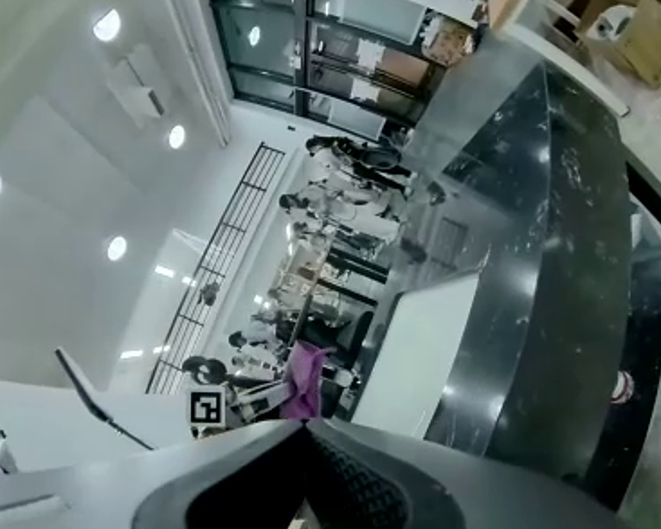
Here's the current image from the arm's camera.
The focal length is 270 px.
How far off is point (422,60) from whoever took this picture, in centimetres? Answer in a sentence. The depth of point (422,60) is 389.3 centimetres.
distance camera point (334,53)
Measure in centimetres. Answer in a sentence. The camera is separated from point (334,53) by 429.5 centimetres.
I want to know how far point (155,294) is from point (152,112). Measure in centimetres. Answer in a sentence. Point (155,294) and point (152,112) sit about 390.3 centimetres from each other.
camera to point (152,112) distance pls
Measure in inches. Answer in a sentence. Point (152,112) appears at a camera distance of 163.5 inches.
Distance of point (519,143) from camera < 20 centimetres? no
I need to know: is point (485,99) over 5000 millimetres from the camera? no
